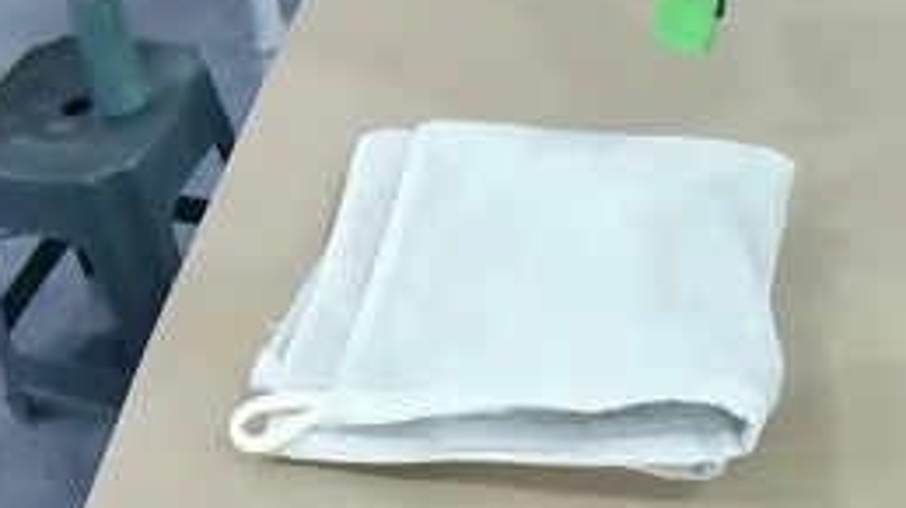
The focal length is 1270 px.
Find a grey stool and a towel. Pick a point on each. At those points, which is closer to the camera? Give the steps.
Grey stool: at (54, 173), depth ≈ 127.4 cm
Towel: at (529, 296), depth ≈ 52.0 cm
Comparison: 52.0 < 127.4
Closer: towel
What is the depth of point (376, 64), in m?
0.628
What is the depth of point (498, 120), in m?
0.599
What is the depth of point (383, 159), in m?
0.576
